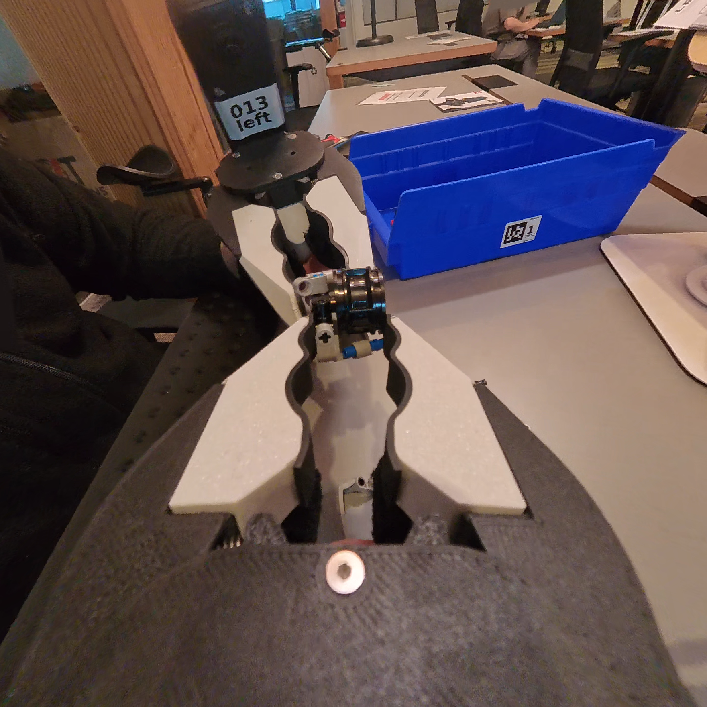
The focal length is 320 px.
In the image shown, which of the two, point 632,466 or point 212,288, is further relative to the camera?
point 212,288

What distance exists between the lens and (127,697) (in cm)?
3.8

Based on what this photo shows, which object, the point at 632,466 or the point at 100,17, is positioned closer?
the point at 632,466

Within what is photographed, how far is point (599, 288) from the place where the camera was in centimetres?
32.5

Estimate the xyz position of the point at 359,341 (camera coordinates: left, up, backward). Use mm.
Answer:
(-2, 5, -142)

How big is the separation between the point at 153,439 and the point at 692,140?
0.88m

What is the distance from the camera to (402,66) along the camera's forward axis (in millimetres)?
1471

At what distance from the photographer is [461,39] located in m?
1.64

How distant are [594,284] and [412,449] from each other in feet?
1.16

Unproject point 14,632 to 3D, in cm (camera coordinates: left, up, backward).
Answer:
(17.5, -14.4, -16.6)

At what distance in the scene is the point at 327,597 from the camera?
1.86 inches

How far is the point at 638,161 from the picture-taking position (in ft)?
1.04

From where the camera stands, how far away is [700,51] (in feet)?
0.88

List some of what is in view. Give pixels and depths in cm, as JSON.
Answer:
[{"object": "black wheel assembly", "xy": [353, 297], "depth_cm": 13.1}, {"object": "blue bin", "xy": [506, 197], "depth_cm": 31.4}, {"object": "grey table", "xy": [527, 360], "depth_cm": 27.4}]

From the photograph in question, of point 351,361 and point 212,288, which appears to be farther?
point 212,288

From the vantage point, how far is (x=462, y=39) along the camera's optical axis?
1.59 m

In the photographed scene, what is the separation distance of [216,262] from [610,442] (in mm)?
371
